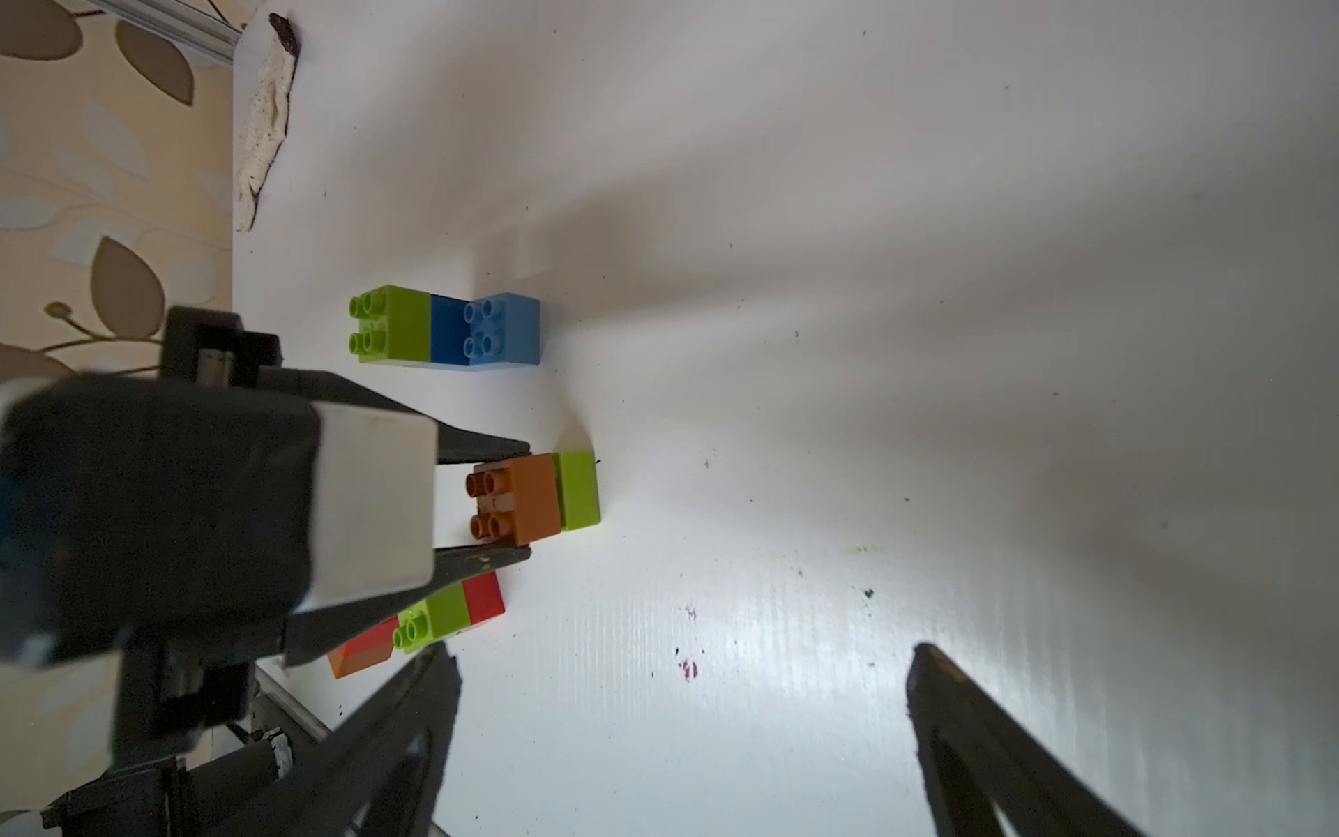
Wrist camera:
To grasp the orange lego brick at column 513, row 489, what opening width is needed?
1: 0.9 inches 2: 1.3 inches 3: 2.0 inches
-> 2
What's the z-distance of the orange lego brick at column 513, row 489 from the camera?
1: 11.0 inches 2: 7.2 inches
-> 2
